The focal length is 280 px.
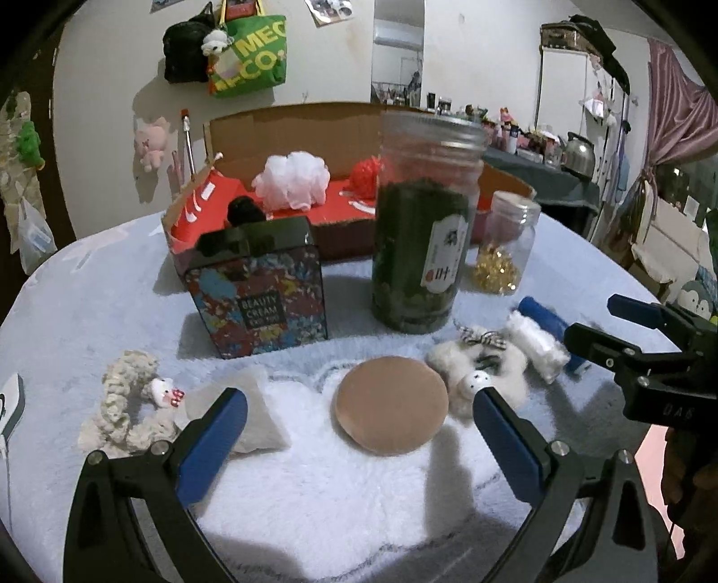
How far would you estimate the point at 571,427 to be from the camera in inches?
4.46

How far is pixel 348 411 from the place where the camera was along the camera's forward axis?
12.2 cm

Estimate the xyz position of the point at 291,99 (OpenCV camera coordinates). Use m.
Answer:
(-0.324, -1.000, 0.987)

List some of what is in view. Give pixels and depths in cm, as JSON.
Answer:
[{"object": "white roll", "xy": [536, 343], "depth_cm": 14.2}, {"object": "red pouf", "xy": [366, 177], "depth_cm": 33.5}, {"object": "bow", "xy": [483, 338], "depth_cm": 14.9}, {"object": "white pouf", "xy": [291, 179], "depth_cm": 28.3}, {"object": "patterned beauty cream box", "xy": [257, 291], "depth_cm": 13.0}, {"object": "round tan powder puff", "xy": [391, 404], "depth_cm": 12.5}]

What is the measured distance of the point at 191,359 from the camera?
0.147 meters

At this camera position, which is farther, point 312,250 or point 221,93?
point 221,93

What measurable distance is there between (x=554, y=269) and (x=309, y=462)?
295 mm

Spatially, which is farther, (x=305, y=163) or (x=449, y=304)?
(x=305, y=163)

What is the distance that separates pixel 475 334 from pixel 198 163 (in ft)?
4.627

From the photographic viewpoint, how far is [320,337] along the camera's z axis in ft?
0.538

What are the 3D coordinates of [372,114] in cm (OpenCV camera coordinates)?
(2.1, -32.1, 36.6)

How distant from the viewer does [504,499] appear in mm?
90

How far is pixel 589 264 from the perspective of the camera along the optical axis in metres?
0.268

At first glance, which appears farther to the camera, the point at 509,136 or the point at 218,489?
the point at 509,136

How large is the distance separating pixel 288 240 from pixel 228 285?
37 millimetres

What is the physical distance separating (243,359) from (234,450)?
6.1 centimetres

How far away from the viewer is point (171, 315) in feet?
0.572

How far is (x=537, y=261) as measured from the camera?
255 millimetres
